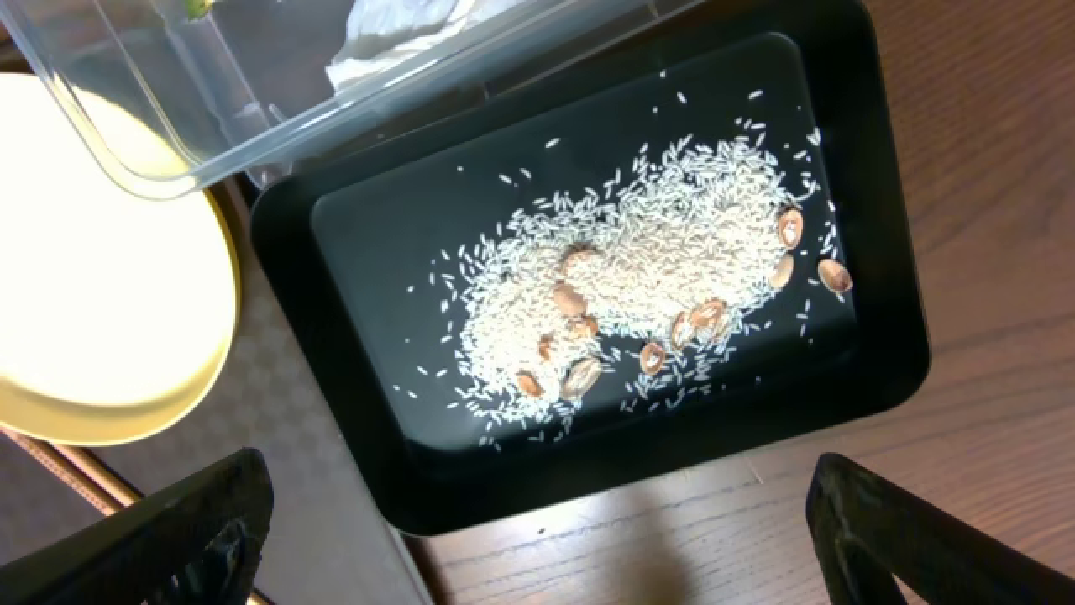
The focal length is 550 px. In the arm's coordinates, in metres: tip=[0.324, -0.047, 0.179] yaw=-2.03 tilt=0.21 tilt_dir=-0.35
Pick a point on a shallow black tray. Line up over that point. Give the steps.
Shallow black tray: at (356, 220)
Spot straight below the gripper: (543, 289)
Gap right in the image ≈ -0.095 m
Gap up in the image ≈ 0.034 m
Image right, in the arm's axes = (cos(yaw), sin(yaw)) = (cos(-2.03), sin(-2.03)) = (-0.443, -0.896)
Image up, in the arm's axes = (-sin(yaw), cos(yaw)) = (0.896, -0.443)
Move = gap right × image right + gap up × image up = -0.095 × (-0.443, -0.896) + 0.034 × (0.896, -0.443) = (0.073, 0.070) m
New position = tip + move = (0.324, -0.047) + (0.073, 0.070) = (0.397, 0.023) m
Length of the move = √(0.073² + 0.070²) = 0.101 m
Lined up already (within 0.02 m)? 0.101 ≥ 0.02, so no
